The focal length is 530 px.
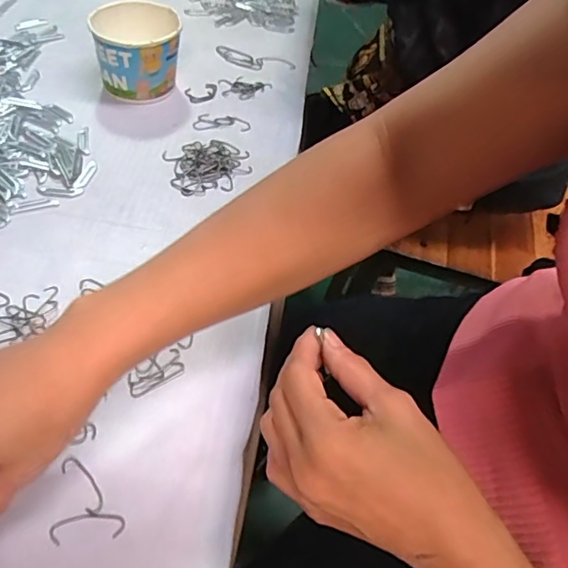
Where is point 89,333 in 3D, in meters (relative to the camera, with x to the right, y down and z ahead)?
(-0.098, 0.024, 0.258)

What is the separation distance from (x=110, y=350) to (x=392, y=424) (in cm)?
14.2

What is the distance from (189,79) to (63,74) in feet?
0.463

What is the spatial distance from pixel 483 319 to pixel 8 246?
375 millimetres

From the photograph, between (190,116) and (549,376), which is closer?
(549,376)

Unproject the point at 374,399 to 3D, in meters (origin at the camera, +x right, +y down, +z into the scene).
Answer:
(0.044, 0.057, 0.273)

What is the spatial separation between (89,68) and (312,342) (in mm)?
456

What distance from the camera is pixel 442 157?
28.5 cm

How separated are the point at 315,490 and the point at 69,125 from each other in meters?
0.428

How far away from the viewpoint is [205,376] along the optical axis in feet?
1.196

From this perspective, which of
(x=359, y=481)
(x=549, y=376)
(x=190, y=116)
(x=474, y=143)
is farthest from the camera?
(x=190, y=116)

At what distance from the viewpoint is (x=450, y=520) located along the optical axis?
243mm

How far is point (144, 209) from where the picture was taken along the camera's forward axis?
457 mm

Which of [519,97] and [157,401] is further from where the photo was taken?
[157,401]

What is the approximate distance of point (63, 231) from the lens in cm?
43.0

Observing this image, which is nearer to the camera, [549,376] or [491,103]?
[491,103]

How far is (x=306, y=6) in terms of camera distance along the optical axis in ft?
2.374

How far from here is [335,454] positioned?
9.71 inches

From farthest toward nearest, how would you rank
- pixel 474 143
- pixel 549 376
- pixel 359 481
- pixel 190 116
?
1. pixel 190 116
2. pixel 549 376
3. pixel 474 143
4. pixel 359 481

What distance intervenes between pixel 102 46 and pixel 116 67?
2.4cm

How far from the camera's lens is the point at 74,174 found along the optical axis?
0.463 m

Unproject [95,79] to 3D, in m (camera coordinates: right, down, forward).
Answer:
(-0.209, -0.227, 0.557)

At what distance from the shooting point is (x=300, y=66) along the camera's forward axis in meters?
0.628
